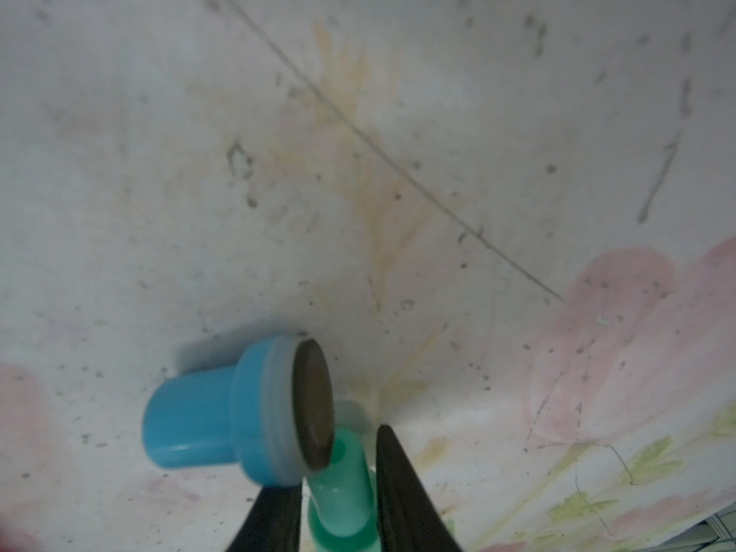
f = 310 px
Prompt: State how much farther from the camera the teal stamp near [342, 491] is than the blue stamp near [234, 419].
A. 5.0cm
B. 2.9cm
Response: B

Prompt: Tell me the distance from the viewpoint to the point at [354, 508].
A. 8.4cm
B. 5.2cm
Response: A

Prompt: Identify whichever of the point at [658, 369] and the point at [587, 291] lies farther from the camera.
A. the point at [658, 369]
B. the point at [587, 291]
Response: A

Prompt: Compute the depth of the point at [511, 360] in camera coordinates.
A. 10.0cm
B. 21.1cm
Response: A

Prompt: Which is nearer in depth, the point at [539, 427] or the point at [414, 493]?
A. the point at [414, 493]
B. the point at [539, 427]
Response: A

